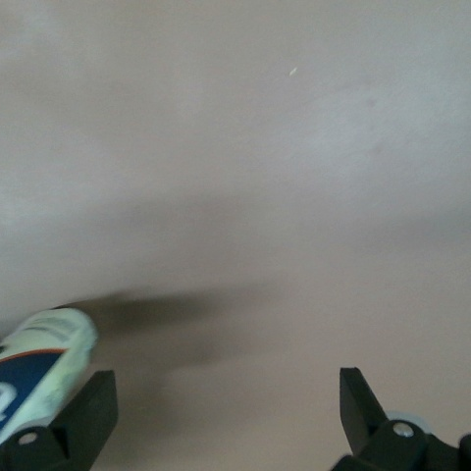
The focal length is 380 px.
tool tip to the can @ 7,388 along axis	83 millimetres
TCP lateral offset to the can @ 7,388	Left 152 millimetres
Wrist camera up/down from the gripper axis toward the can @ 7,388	Down
